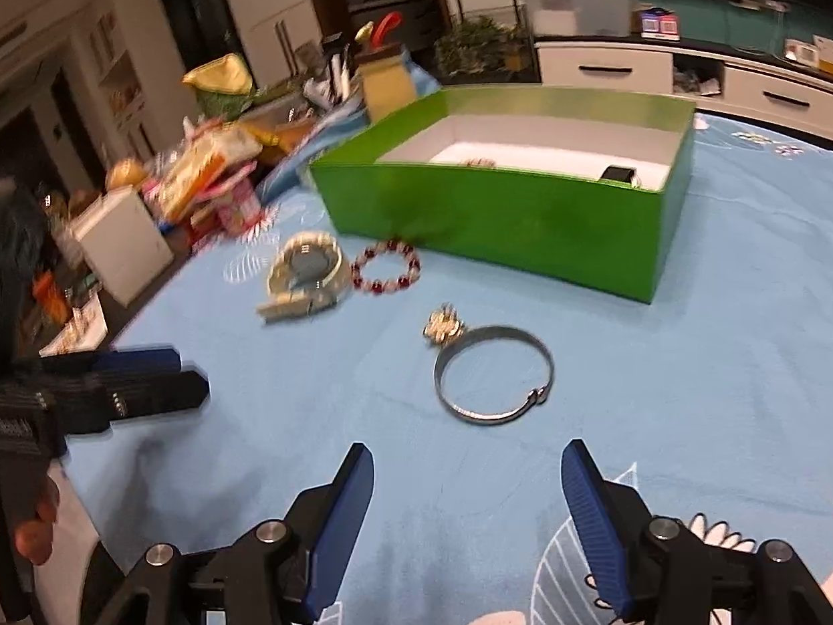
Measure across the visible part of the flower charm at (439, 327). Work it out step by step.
Physical size ≈ 2.2 cm
Edge pixels: (424, 338), (458, 316)
Apparent size = sqrt((458 - 424)^2 + (338 - 316)^2) = 40 px
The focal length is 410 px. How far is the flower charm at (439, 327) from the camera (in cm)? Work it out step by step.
Depth = focal length * physical size / apparent size = 410 * 2.2 / 40 = 22.6 cm
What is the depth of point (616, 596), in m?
0.07
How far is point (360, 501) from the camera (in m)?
0.10
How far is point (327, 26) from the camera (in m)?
1.93
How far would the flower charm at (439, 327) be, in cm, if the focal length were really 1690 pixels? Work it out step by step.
Depth = focal length * physical size / apparent size = 1690 * 2.2 / 40 = 93.0 cm
